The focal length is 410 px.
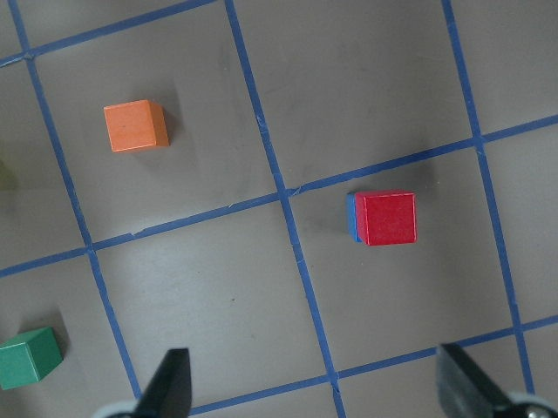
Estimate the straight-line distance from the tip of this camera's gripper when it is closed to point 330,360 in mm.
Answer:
377

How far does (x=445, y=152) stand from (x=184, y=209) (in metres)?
0.32

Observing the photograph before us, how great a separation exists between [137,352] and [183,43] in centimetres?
38.0

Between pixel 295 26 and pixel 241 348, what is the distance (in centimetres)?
39.2

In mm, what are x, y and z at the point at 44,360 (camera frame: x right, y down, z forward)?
(-282, 181, 482)

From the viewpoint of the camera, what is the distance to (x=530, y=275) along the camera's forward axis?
0.49m

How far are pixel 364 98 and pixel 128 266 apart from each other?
34.8 centimetres

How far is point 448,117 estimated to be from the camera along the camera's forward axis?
0.47m

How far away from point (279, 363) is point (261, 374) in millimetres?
27

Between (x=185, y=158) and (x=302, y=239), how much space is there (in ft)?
0.56

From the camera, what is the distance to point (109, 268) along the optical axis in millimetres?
499

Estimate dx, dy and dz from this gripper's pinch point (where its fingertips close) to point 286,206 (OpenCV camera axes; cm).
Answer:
(-0.5, -6.0, 32.6)

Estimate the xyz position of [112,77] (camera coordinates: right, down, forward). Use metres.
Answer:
(-0.196, -0.153, 0.472)

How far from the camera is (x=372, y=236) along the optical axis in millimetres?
391

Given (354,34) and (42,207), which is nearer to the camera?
(354,34)

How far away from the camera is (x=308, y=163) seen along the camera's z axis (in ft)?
1.57

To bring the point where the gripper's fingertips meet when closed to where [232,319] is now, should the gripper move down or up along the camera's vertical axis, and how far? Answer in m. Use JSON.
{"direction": "down", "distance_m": 0.080}

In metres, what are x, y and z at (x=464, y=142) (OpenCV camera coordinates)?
(0.214, -0.078, 0.474)

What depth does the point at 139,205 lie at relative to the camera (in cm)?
48.9

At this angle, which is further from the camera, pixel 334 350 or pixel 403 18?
pixel 334 350

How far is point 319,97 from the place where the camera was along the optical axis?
0.47m

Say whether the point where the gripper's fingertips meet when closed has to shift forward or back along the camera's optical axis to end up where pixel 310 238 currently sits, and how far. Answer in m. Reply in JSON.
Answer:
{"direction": "forward", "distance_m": 0.331}

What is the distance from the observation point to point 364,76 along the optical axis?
46.6 cm

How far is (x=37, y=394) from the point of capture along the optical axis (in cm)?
52.1

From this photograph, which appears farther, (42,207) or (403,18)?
(42,207)
